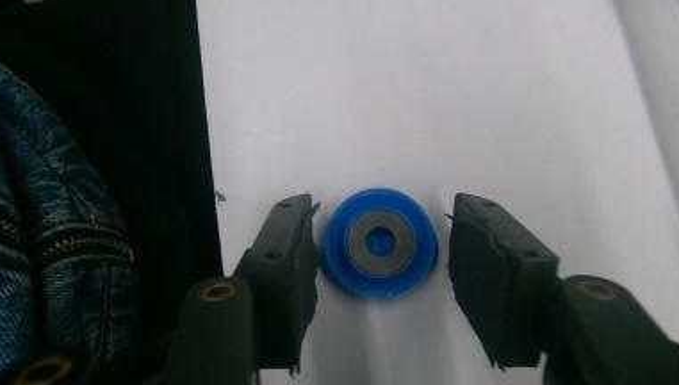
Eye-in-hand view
**Question:** Depth of the small blue round cap from the viewer? No need to be exact.
**Answer:** It's about 10 cm away.

**Question:** What is the distance between the camera and the white table near x=435, y=84? No need to be exact.
**Answer:** It's about 12 cm away.

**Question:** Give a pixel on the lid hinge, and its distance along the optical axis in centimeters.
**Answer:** No lid hinge in view, so I can't say.

